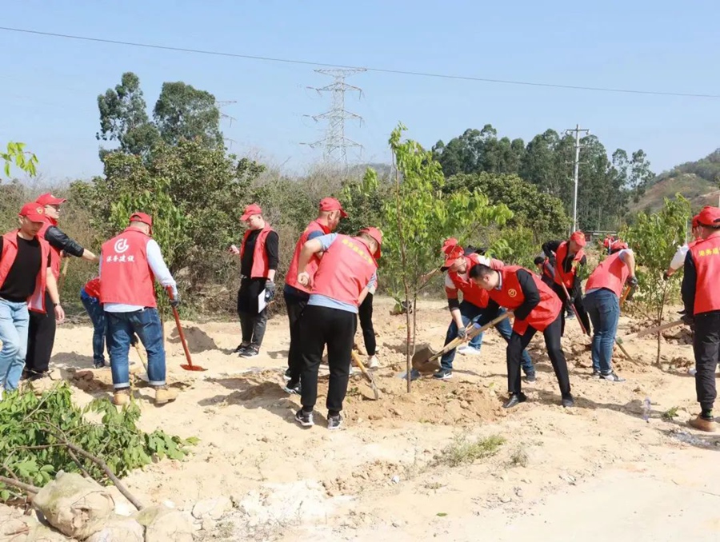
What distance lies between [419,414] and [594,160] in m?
53.5

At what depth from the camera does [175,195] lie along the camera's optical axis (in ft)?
37.7

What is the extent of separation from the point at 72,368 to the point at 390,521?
15.8ft

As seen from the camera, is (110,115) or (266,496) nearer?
(266,496)

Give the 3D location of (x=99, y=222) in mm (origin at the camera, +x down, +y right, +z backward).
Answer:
(-806, -4336, -11164)

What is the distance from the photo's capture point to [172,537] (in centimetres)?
382

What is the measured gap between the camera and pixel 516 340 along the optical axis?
20.9 feet

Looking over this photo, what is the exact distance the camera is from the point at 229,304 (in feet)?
41.7

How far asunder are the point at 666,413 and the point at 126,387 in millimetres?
4938

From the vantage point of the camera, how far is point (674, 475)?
475 centimetres

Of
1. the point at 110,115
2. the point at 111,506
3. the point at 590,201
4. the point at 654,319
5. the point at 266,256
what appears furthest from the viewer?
the point at 590,201

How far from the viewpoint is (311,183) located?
71.1 feet

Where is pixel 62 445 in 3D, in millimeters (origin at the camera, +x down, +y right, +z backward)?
(1185, -2021, -4547)

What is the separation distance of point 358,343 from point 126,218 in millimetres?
3549

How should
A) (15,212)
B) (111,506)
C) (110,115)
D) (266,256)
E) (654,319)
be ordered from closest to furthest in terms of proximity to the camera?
1. (111,506)
2. (266,256)
3. (654,319)
4. (15,212)
5. (110,115)

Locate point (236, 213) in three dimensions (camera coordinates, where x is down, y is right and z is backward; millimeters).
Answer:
(-1029, -2223, -12062)

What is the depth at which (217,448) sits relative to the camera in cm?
523

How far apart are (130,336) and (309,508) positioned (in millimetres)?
2752

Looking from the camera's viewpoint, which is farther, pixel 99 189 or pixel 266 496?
pixel 99 189

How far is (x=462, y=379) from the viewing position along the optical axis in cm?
741

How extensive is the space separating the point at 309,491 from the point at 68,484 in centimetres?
154

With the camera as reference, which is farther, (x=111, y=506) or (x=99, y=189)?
(x=99, y=189)

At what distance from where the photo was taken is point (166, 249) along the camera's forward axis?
8.05m
